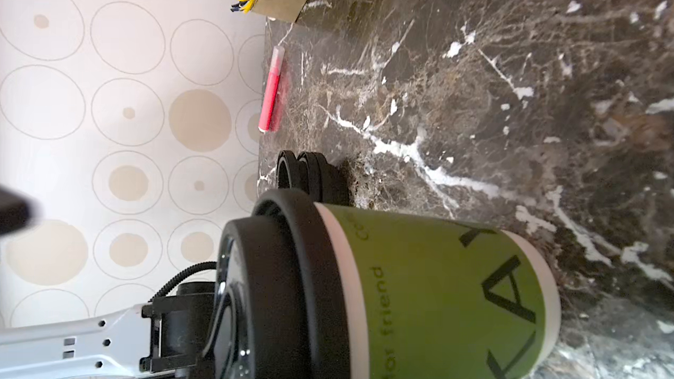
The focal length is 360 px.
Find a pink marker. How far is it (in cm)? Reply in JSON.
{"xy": [277, 51], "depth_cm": 50.6}
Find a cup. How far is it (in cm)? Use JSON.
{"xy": [376, 311], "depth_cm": 9.6}
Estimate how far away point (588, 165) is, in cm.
13.5
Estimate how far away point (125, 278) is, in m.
0.639
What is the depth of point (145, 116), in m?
0.614
